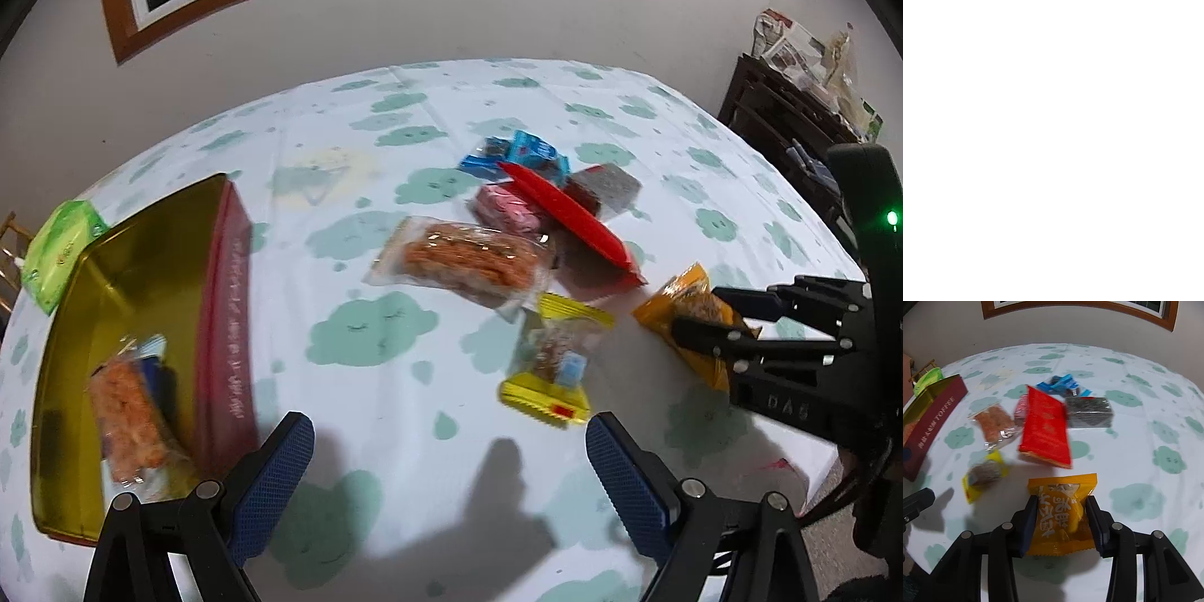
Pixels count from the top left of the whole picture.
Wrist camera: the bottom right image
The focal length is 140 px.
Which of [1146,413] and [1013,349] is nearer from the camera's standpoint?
[1146,413]

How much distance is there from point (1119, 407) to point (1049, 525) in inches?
7.81

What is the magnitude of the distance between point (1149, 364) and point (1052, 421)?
0.482 m

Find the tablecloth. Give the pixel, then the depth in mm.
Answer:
(1145, 445), 161 mm

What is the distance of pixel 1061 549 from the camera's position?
0.082m

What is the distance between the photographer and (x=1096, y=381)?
24.7 centimetres

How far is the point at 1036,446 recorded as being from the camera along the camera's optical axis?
127mm

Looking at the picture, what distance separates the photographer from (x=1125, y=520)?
114 millimetres

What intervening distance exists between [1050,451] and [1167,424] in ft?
0.685

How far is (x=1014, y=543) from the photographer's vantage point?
63 mm

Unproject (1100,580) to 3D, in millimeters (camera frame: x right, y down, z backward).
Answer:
(41, 116, -83)

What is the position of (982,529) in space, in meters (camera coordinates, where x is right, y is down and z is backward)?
(-0.074, 0.077, -0.117)

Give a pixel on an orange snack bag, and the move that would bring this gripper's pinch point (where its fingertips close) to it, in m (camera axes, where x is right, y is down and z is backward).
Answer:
(1064, 509), offset (-0.001, -0.004, 0.030)

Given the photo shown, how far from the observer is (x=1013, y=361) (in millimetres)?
334

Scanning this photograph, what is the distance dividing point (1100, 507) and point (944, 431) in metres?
0.272

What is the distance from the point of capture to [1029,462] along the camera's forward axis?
0.156 metres

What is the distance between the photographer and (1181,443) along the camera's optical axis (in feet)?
0.524

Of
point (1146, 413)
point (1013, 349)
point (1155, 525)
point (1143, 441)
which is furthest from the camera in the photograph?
point (1013, 349)

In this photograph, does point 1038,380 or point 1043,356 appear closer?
point 1038,380
